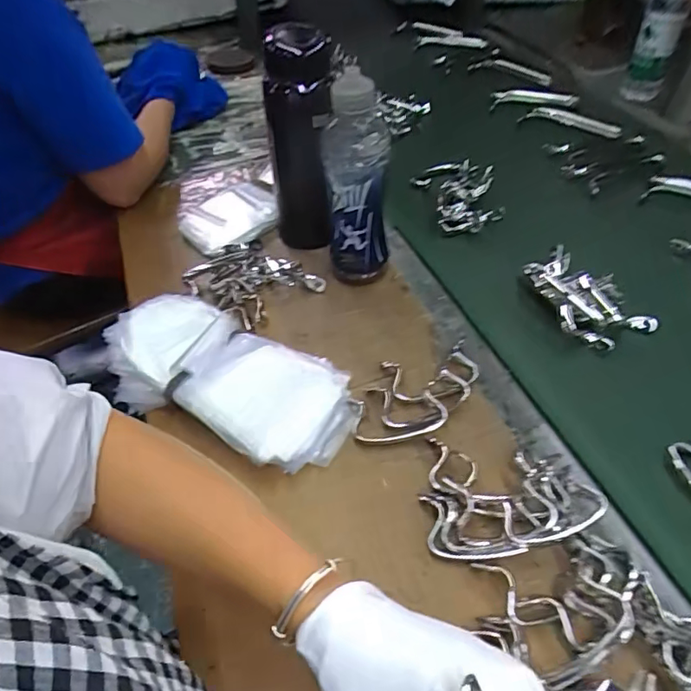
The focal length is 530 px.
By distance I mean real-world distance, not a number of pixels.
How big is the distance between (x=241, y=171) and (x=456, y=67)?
55.2 centimetres

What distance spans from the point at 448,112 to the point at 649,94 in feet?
1.231

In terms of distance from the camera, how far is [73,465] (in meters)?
0.293

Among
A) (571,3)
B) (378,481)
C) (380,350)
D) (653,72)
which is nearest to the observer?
(378,481)

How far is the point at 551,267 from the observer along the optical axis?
592 mm

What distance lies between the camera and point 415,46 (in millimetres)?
1153

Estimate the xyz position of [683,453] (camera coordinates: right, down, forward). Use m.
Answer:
(0.296, 0.094, 0.463)

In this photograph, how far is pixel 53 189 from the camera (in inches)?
28.45

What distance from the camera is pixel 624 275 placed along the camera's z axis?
0.604 metres

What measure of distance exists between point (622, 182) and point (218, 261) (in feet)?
1.869

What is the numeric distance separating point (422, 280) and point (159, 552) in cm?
42.0

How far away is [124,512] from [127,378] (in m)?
0.227

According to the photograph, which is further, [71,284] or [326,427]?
[71,284]

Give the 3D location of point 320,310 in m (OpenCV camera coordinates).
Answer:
(-0.029, -0.041, 0.615)

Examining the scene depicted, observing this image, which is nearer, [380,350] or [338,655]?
[338,655]

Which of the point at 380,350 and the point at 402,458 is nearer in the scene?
the point at 402,458

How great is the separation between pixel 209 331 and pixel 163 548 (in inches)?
9.53

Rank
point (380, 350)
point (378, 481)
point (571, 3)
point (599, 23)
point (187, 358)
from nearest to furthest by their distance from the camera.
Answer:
point (378, 481), point (187, 358), point (380, 350), point (599, 23), point (571, 3)

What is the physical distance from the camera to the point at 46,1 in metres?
0.580

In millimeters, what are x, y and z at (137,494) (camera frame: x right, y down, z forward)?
(-130, 93, 330)

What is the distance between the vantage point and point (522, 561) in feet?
1.332

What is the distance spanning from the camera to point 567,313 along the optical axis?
54.6 centimetres

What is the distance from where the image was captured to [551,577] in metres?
0.397
